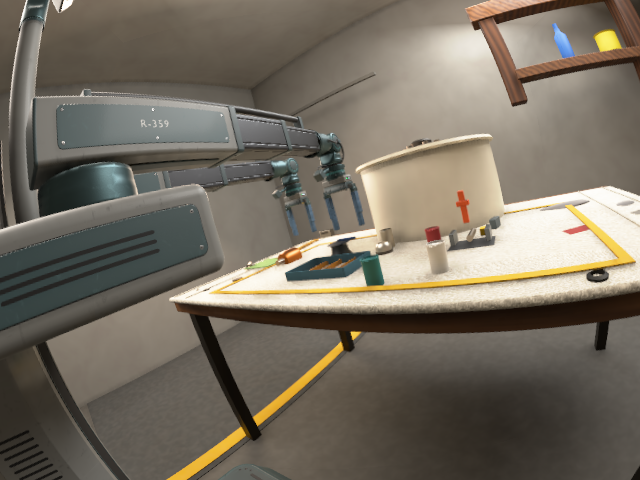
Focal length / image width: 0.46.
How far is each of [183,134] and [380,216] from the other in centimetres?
71.6

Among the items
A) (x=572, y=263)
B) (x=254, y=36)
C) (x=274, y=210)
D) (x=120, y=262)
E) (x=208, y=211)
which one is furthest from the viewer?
(x=274, y=210)

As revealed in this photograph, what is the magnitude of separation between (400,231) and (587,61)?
1843 mm

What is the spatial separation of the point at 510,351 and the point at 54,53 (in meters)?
3.600

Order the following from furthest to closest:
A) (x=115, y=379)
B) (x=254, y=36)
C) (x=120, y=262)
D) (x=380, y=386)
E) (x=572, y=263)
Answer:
(x=254, y=36) > (x=115, y=379) > (x=380, y=386) > (x=572, y=263) > (x=120, y=262)

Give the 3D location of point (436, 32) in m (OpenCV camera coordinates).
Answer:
(1.035, -1.843, 1.990)

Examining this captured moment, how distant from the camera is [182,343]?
237.0cm

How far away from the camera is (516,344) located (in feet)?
4.047

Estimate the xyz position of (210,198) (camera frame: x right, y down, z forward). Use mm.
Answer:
(-1127, -427, 2841)

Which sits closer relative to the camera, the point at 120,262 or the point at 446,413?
the point at 120,262

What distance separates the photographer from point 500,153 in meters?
2.016

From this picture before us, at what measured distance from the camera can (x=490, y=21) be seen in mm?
1368

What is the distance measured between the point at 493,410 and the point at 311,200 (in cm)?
279.3

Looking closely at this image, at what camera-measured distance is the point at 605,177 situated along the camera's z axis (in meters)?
1.488

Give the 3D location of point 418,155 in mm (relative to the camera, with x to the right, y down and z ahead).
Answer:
(283, -243, 783)

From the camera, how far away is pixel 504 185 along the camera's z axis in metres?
2.066

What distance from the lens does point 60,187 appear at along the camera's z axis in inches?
8.08

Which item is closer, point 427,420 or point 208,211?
point 208,211

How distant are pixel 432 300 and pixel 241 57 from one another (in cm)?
310.3

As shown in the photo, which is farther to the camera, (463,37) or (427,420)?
(463,37)

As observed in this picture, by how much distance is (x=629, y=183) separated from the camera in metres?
1.350

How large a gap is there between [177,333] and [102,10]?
8.878ft

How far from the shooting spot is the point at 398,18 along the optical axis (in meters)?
2.132
